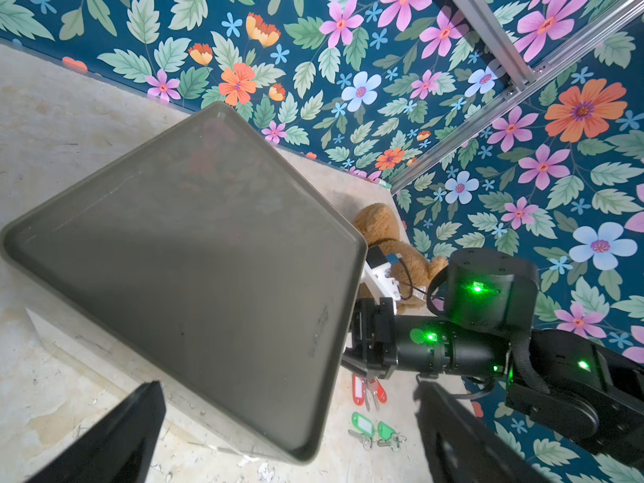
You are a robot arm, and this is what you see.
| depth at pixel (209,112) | 9.0 inches |
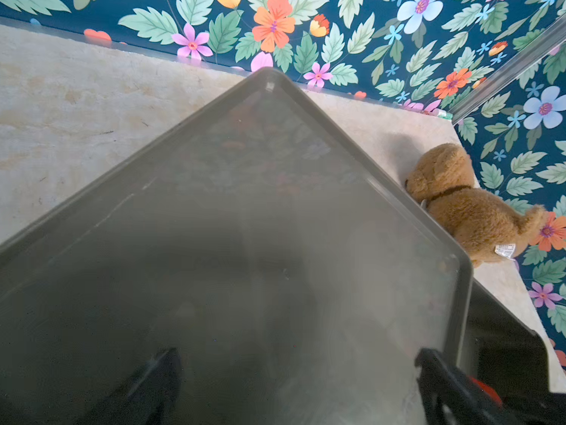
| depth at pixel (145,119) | 14.5 inches |
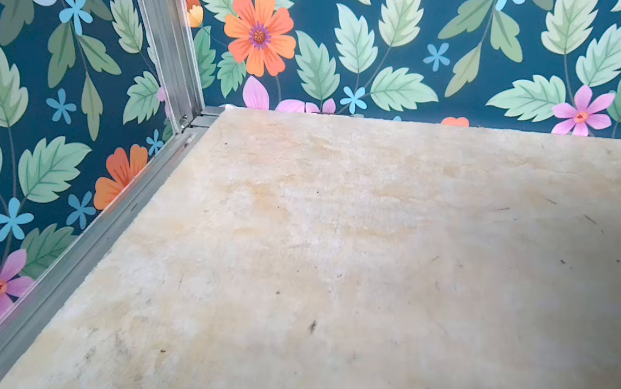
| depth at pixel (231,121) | 18.2 inches |
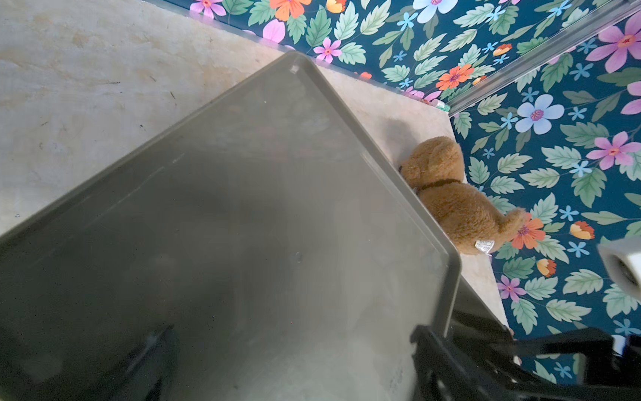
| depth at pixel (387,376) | 5.9 inches |
